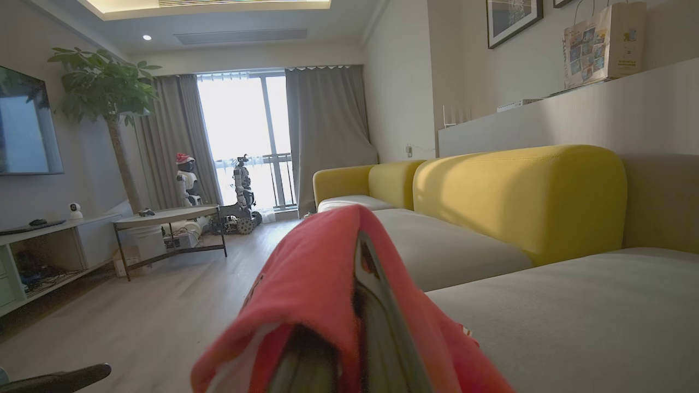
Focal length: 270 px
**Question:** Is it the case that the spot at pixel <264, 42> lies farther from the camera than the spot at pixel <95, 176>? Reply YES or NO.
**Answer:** YES.

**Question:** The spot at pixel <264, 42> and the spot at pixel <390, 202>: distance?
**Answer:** 291 cm.

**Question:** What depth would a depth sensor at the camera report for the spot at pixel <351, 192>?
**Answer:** 302 cm.

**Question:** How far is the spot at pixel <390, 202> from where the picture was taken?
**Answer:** 228 cm.

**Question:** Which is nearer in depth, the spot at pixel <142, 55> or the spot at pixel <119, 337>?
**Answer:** The spot at pixel <119, 337>.

